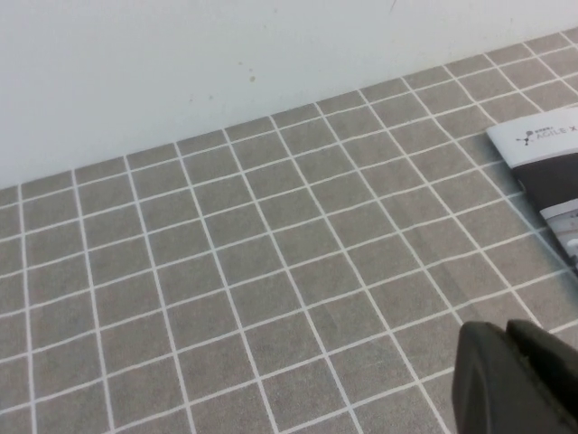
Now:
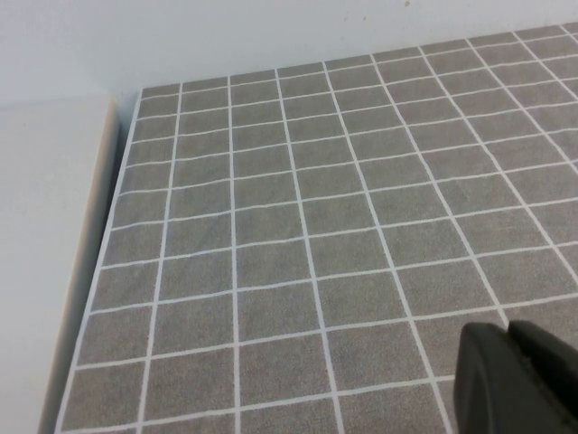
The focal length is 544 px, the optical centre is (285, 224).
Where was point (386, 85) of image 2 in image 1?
[245, 173]
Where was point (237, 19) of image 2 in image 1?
[72, 117]
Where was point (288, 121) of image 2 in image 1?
[149, 234]
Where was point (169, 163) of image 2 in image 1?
[23, 312]
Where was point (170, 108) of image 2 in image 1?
[12, 227]
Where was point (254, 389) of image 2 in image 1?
out of view
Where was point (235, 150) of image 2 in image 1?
[96, 285]
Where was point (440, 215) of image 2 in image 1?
[314, 354]
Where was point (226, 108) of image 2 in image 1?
[77, 221]
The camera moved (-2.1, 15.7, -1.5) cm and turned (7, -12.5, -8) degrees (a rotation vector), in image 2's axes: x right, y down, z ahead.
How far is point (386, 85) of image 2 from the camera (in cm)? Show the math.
Same point in image 1: (245, 173)
Lens distortion: small
Without the rotation = (245, 173) rotated by (-7, 12.5, 8) degrees = (367, 243)
Disparity in y = 243 - 85 = 158 px
Pixels from centre = 243 - 224 = 19 px
Depth = (focal length × move down - pixels from centre × move ahead) / disparity = (544 × 15.7 - 19 × (-1.5)) / 158 = (8540.8 - (-28.5)) / 158 = 8569.3 / 158 = 54.2 cm
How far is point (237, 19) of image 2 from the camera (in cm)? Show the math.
Same point in image 1: (72, 117)
Lens distortion: small
Without the rotation = (72, 117) rotated by (-7, 12.5, 8) degrees = (213, 170)
Disparity in y = 170 - 19 = 151 px
Pixels from centre = 170 - 224 = -54 px
Depth = (focal length × move down - pixels from centre × move ahead) / disparity = (544 × 15.7 - (-54) × (-1.5)) / 151 = (8540.8 - 81) / 151 = 8459.8 / 151 = 56.0 cm
